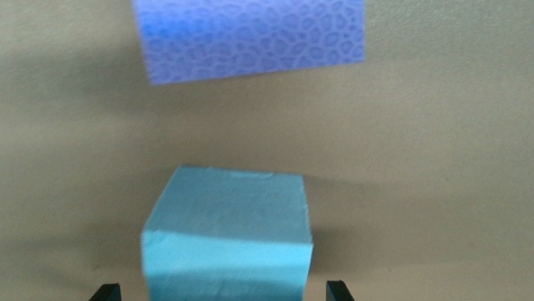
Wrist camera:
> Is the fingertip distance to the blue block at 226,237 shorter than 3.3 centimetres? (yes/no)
No
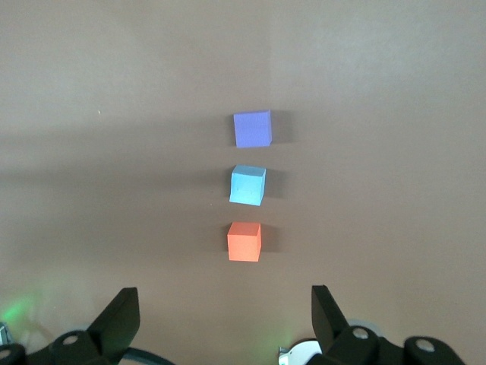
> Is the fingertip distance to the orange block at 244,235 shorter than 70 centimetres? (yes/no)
Yes
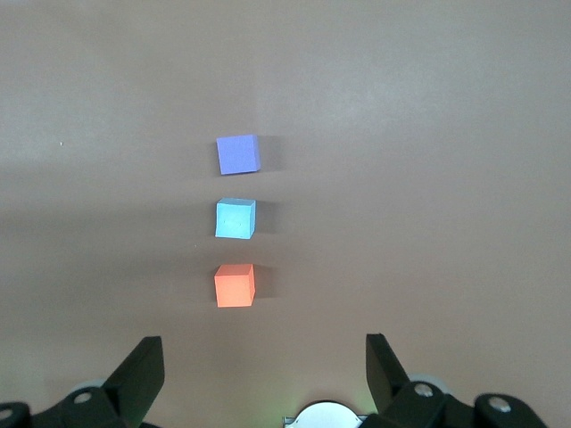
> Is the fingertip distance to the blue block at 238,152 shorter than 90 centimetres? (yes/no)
Yes
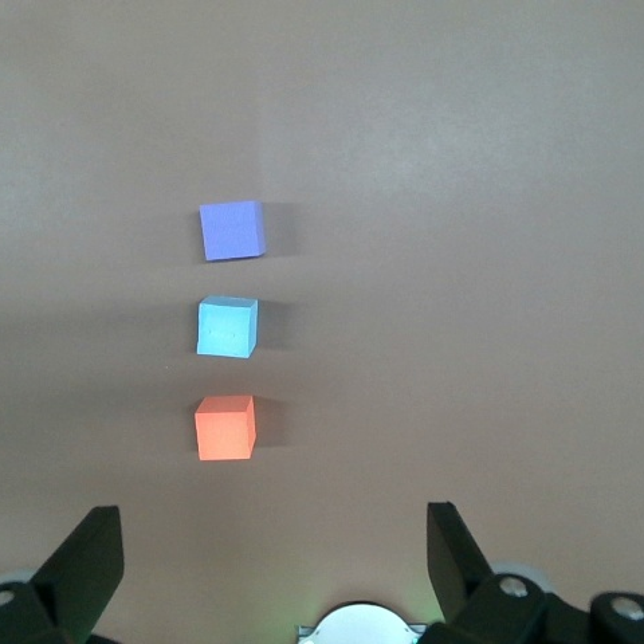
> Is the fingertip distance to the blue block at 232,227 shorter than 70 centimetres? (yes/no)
Yes
